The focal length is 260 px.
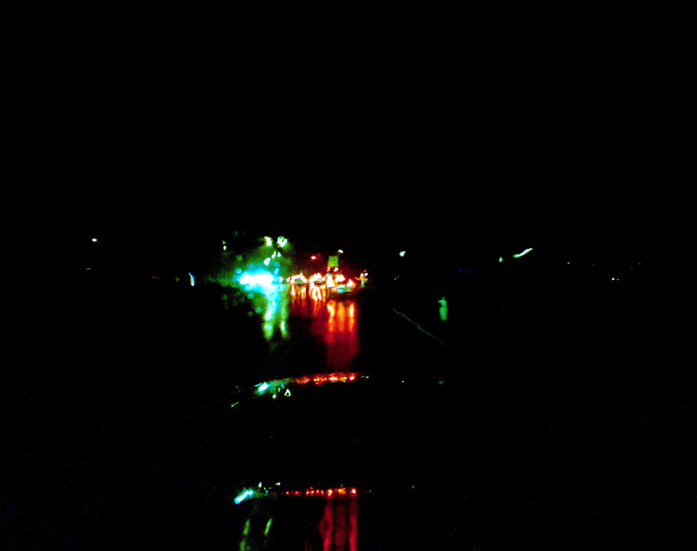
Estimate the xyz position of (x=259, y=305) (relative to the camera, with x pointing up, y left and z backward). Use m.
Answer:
(-1.59, 4.81, -13.38)

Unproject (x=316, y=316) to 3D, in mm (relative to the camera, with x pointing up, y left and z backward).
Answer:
(-1552, 1372, -9670)

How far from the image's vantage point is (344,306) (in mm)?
16630

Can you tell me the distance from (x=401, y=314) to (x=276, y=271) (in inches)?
2165

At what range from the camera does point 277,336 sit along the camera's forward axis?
6.50 meters

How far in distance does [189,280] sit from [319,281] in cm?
3686

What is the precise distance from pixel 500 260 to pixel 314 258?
58708 millimetres

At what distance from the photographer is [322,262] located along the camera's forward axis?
67651mm

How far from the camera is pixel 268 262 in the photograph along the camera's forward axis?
6020 cm

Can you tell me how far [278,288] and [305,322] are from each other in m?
55.2

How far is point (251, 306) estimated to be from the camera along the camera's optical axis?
41.7 ft

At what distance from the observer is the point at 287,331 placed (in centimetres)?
704

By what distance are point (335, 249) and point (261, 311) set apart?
5742 cm

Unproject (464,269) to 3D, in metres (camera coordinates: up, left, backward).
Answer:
(0.23, -5.57, -13.04)

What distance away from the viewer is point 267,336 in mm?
6464

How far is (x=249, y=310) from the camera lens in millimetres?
11341

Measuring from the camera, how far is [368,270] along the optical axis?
70093 mm
